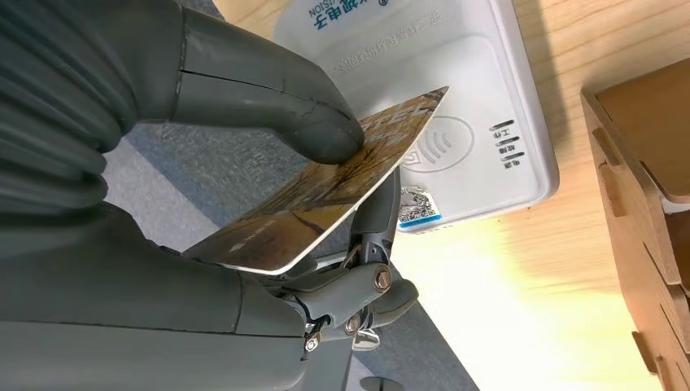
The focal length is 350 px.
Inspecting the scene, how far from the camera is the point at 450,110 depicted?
0.14m

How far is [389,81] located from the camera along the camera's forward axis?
0.14 m

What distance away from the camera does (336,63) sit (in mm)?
145

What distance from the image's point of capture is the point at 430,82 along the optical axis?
0.14 m

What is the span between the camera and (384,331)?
1.83 meters

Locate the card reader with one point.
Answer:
(456,121)

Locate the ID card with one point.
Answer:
(325, 191)

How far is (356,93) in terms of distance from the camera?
14.8 cm
